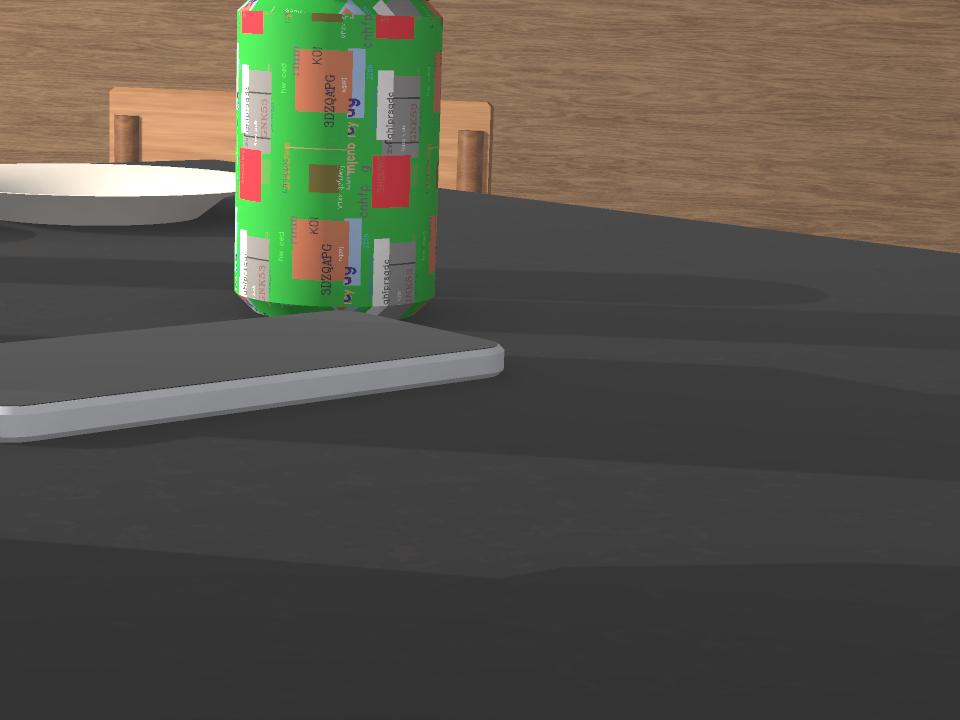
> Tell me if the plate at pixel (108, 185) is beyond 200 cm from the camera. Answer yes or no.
No.
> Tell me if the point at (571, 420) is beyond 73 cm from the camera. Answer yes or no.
No.
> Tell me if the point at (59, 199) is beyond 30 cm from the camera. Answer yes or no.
Yes.
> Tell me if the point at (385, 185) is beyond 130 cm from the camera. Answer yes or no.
No.
